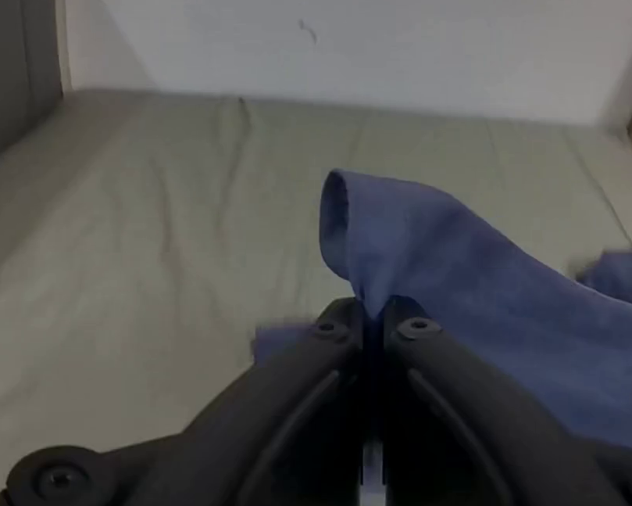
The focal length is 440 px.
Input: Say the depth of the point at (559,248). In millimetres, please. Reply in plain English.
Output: The range from the camera to the point at (559,248) is 596 millimetres.
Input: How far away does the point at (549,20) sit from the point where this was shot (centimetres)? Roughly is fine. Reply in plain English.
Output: The depth of the point at (549,20) is 84 centimetres.
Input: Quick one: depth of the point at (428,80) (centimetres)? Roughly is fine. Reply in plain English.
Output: The distance between the lens and the point at (428,80) is 95 centimetres.
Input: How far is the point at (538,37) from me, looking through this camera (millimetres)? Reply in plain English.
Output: The z-distance from the camera to the point at (538,37) is 870 millimetres.
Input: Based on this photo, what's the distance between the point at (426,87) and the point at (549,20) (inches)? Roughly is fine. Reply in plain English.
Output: A string stretched from the point at (426,87) to the point at (549,20) would measure 14 inches.
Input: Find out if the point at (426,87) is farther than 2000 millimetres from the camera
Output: Nope.
